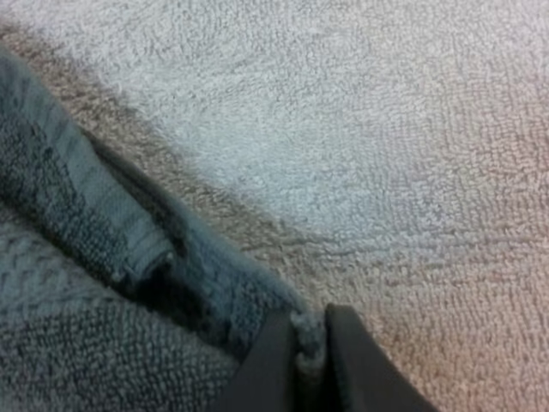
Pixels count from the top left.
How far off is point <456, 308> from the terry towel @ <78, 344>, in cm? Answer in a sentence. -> The 3D distance between the terry towel @ <78, 344> and point <456, 308> comes to 11.3 cm.
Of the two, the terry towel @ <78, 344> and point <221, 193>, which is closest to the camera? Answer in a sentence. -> In this photo, of the terry towel @ <78, 344> and point <221, 193>, the one closer to the camera is the terry towel @ <78, 344>.
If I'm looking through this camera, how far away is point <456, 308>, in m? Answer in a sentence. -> The estimated depth of point <456, 308> from the camera is 0.168 m.
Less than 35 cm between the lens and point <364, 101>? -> yes
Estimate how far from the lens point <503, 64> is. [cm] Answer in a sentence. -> From where the picture was taken, point <503, 64> is about 17.4 cm away.
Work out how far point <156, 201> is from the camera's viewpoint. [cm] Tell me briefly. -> Point <156, 201> has a depth from the camera of 16.0 cm.
